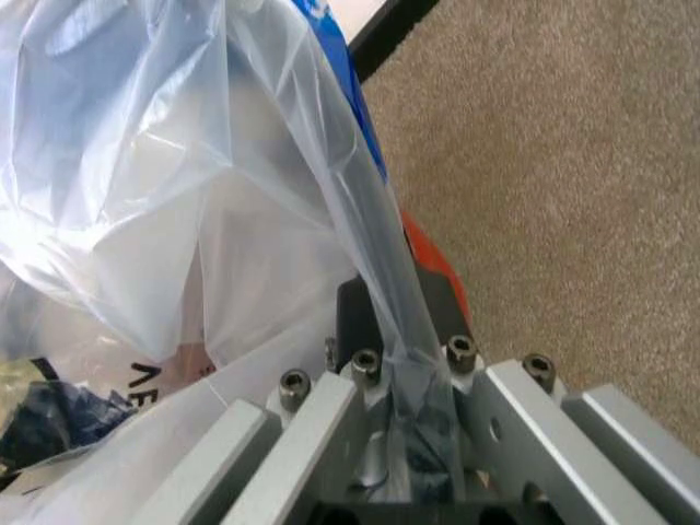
Is point (639, 263) nearer than 0.4 m to the camera or not? (yes/no) -> yes
How long would a straight line from point (522, 399) to point (639, 142) be (m)? -> 0.323 m
What distance is point (512, 314) from the camera at (m)? -> 0.347 m
What distance separates point (567, 190) from point (594, 48) (m)? -> 0.098 m
How much farther away does point (416, 121) sit than point (594, 48) (m)? -> 0.101 m
how much further is point (639, 142) than point (522, 399) from the cam
Report lengths in m. -> 0.224 m
How far is point (567, 190) from me, looking through this camera (m)? -> 0.328 m
